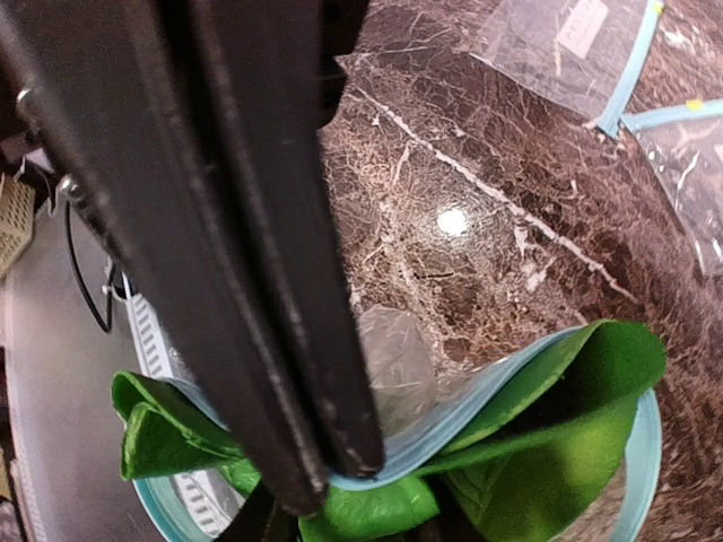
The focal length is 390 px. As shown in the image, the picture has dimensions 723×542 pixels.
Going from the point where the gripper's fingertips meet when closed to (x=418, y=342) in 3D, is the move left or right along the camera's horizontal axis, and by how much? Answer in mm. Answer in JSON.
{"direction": "right", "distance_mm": 42}

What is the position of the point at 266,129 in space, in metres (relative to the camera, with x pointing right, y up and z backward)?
(-0.007, 0.012, -0.032)

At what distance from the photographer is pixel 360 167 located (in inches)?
11.63

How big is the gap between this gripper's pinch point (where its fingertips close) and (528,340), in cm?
16.3

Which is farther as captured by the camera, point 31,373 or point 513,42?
point 31,373

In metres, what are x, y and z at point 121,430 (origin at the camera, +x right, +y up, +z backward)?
(-0.227, -0.157, -0.314)

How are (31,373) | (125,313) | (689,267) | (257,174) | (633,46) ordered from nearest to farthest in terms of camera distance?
(257,174)
(689,267)
(633,46)
(125,313)
(31,373)

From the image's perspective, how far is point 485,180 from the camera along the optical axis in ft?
0.836

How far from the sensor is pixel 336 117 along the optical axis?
1.053 feet

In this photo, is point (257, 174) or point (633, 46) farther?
point (633, 46)

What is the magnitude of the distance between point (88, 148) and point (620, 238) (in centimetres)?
26.8

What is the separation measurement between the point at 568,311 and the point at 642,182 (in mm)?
109

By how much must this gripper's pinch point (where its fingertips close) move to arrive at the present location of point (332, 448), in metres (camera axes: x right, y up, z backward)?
(-0.002, 0.035, 0.059)

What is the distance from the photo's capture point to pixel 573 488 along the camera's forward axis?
0.084 m

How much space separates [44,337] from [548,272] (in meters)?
0.591

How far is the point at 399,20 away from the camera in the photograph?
33.3 cm

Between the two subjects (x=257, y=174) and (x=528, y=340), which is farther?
(x=528, y=340)

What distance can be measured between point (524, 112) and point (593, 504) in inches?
10.78

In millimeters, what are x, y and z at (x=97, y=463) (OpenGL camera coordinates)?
(-270, -204, -317)

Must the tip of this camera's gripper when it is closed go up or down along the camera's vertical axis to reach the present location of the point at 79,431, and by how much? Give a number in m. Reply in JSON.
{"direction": "down", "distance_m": 0.130}

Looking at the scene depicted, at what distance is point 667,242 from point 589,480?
196 millimetres

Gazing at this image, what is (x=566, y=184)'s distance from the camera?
0.232 m

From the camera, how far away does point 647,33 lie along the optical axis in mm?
228

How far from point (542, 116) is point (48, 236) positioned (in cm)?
67.7

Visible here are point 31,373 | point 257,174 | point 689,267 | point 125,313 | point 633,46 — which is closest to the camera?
point 257,174

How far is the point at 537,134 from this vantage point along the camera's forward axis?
249mm

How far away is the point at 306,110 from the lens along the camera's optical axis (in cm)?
3.4
